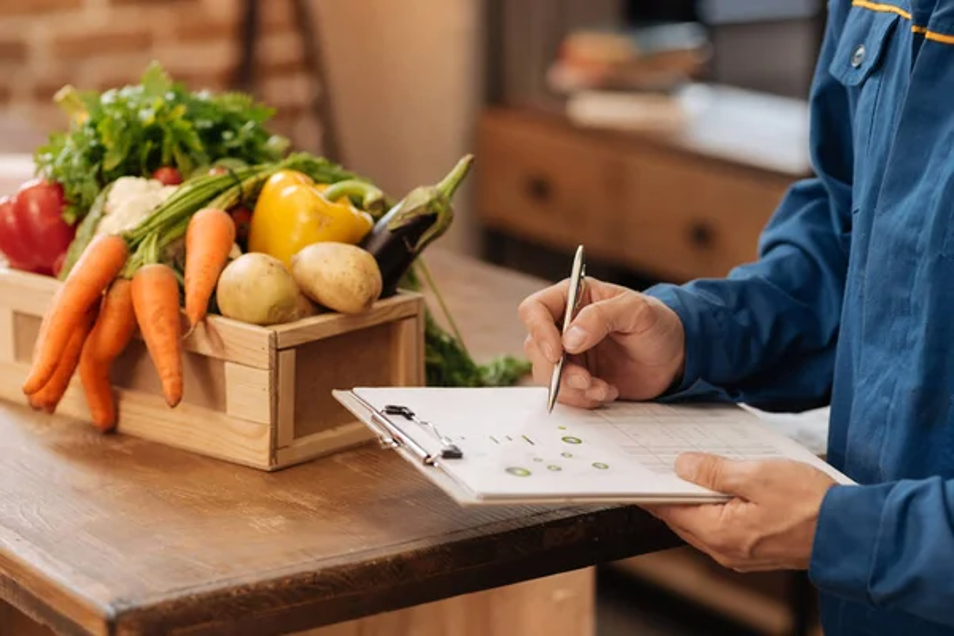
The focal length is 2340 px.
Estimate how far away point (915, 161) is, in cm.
186.9
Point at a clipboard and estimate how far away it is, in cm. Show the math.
Location: (557, 444)
Edge pixels: (333, 391), (853, 482)
Apparent size = √((853 − 333)² + (482 − 391)²) = 528 px
True size ≈ 41.5 cm
Depth = focal length × true size / apparent size = 2340 × 41.5 / 528 = 183.9 cm
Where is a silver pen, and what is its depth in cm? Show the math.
Location: (568, 318)
Edge pixels: (549, 412), (582, 247)
Apparent size = √((582 − 549)² + (412 − 247)²) = 168 px
True size ≈ 14.0 cm
Depth = focal length × true size / apparent size = 2340 × 14.0 / 168 = 195.0 cm
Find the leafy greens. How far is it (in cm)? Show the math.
Location: (151, 135)
Edge pixels: (37, 151), (272, 113)
Apparent size = √((272 − 37)² + (151 − 113)²) = 238 px
True size ≈ 22.4 cm
Depth = focal length × true size / apparent size = 2340 × 22.4 / 238 = 220.2 cm
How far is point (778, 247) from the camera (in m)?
2.12
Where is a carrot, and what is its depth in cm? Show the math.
Location: (75, 304)
Edge pixels: (24, 391), (115, 236)
Apparent size = √((115 − 24)² + (391 − 236)²) = 180 px
True size ≈ 15.8 cm
Depth = focal length × true size / apparent size = 2340 × 15.8 / 180 = 205.4 cm
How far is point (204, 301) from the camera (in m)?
2.01
